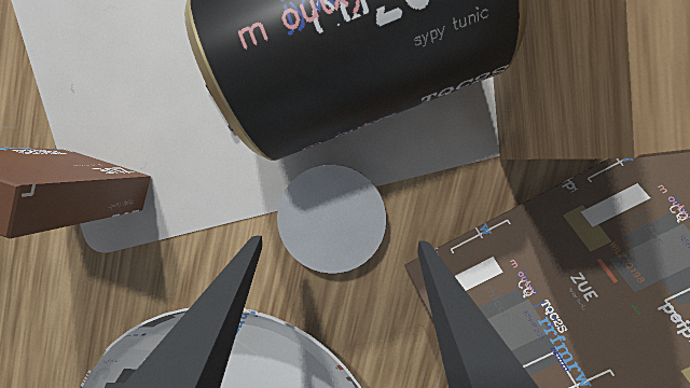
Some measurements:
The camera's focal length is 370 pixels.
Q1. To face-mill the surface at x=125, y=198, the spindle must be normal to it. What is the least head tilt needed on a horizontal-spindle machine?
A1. 0 degrees.

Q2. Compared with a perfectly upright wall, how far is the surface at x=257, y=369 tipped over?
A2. 90 degrees.

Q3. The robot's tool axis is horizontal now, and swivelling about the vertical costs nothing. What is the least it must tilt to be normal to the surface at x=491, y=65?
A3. 20 degrees.

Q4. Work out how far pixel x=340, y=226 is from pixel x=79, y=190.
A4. 11.4cm.

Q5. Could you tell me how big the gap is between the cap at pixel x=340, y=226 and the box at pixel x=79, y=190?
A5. 7.5cm.

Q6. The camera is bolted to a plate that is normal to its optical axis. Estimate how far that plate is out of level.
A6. 7 degrees.

